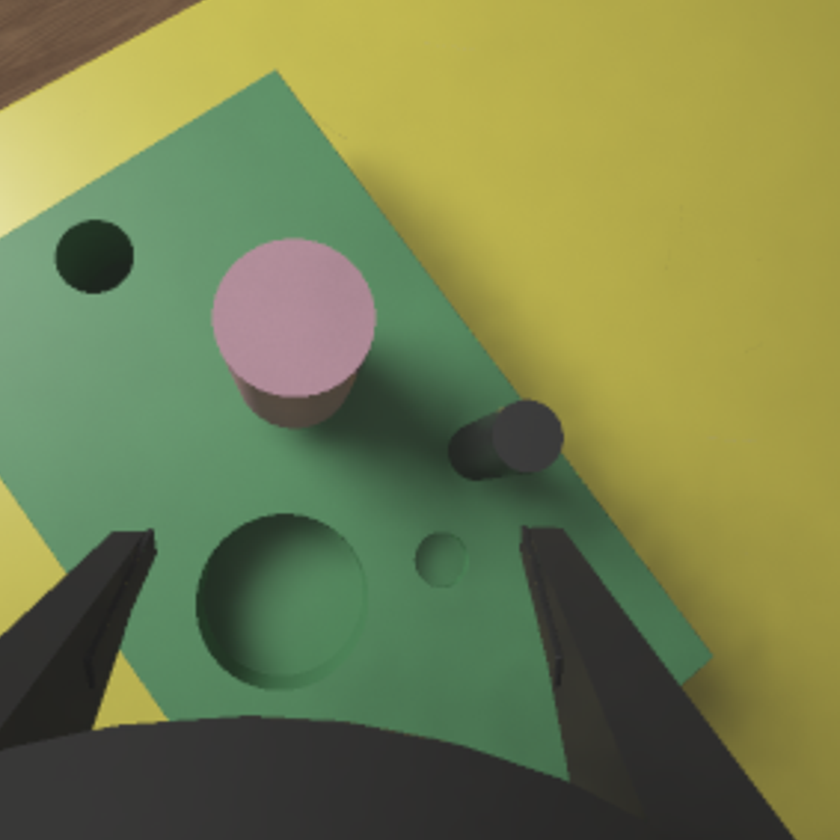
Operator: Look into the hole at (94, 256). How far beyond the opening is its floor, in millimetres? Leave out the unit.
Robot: 40
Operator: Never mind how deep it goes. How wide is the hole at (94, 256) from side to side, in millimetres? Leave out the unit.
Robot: 21
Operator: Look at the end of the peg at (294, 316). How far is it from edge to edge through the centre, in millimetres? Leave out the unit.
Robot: 32
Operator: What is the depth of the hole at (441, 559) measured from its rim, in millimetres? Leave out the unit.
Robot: 5
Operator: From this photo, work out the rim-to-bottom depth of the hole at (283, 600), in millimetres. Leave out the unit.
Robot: 19
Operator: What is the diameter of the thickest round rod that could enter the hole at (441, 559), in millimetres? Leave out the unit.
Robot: 15
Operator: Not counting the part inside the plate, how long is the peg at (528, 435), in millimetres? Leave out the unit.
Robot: 52
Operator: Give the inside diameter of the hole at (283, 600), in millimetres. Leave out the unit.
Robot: 45
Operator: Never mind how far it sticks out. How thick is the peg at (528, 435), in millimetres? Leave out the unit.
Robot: 16
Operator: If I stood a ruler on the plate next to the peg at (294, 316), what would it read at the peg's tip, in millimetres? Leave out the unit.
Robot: 64
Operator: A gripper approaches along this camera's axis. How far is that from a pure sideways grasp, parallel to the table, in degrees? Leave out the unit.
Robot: 79
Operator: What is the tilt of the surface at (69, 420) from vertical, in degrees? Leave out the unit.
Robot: 90
